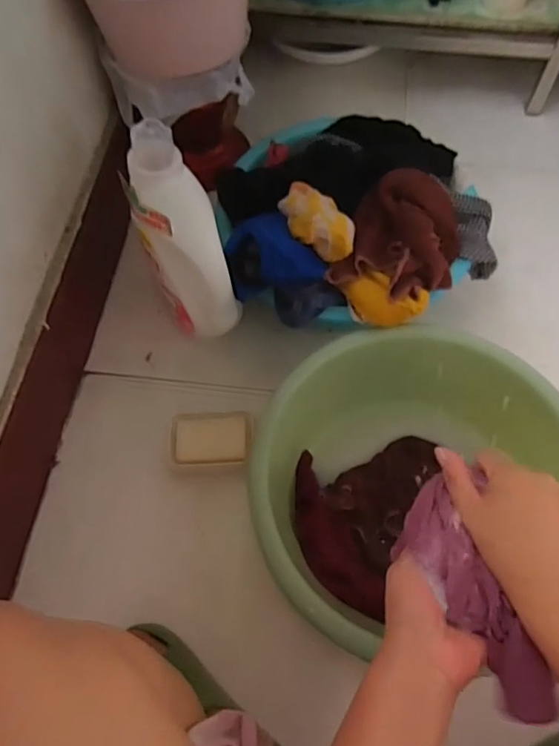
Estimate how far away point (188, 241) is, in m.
0.615
